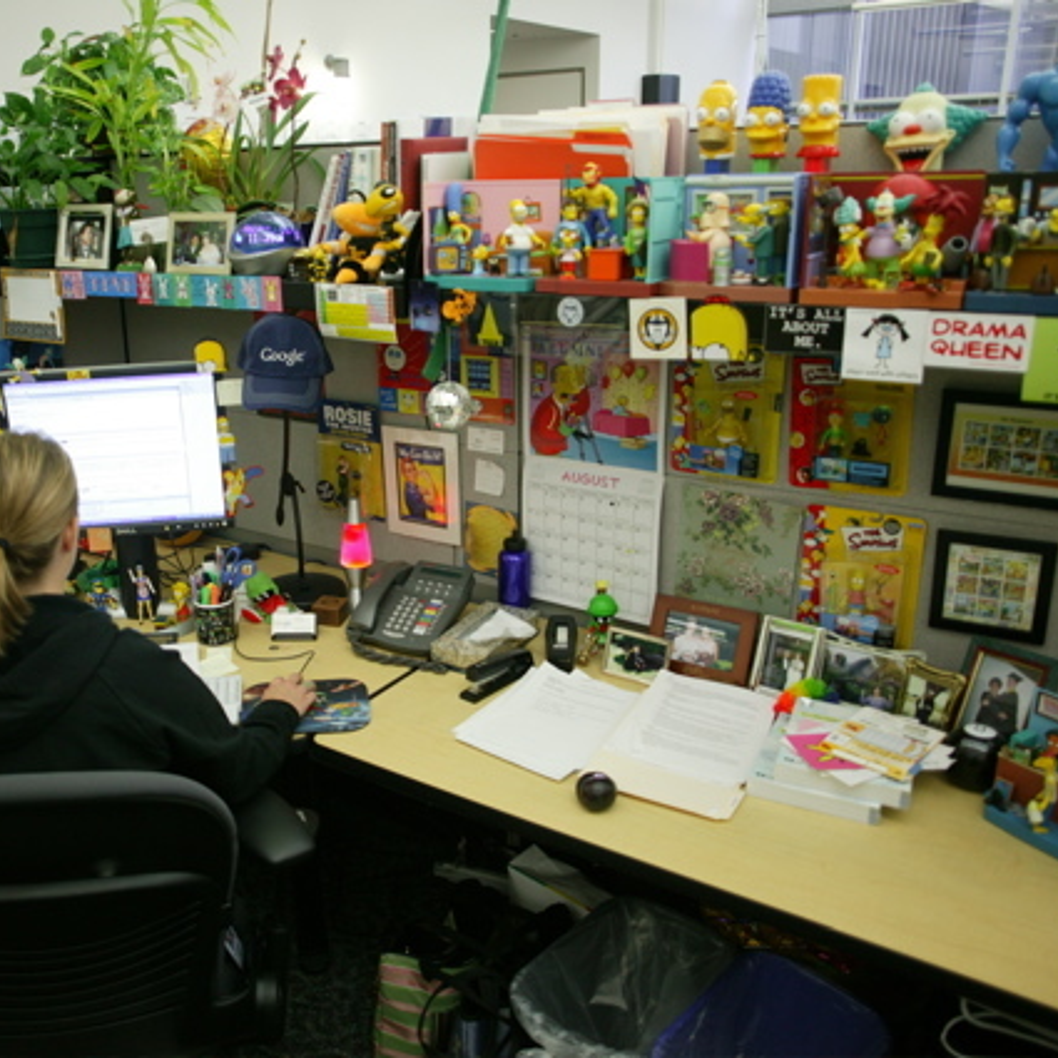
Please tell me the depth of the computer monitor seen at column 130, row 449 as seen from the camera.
283.8cm

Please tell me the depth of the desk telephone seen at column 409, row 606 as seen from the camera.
274.7cm

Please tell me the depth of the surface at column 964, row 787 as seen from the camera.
218.3cm

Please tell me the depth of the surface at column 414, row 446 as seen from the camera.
286.7cm

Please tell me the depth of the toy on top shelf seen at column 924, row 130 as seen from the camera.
206.2cm

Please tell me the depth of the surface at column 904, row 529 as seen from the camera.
233.1cm

